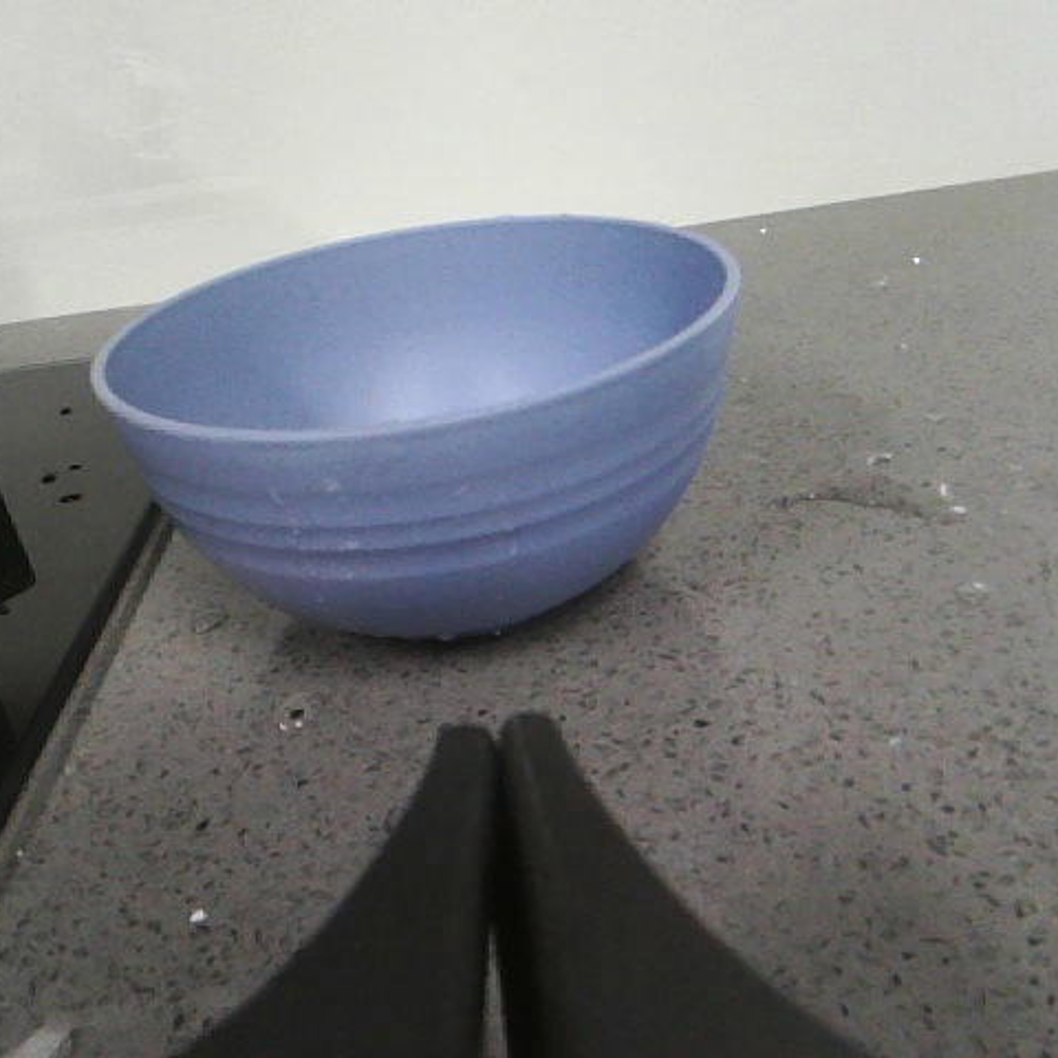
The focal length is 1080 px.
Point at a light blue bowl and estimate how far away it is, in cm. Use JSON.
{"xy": [424, 430], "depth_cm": 19.7}
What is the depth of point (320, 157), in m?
0.546
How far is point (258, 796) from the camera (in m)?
0.221
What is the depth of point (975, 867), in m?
0.183
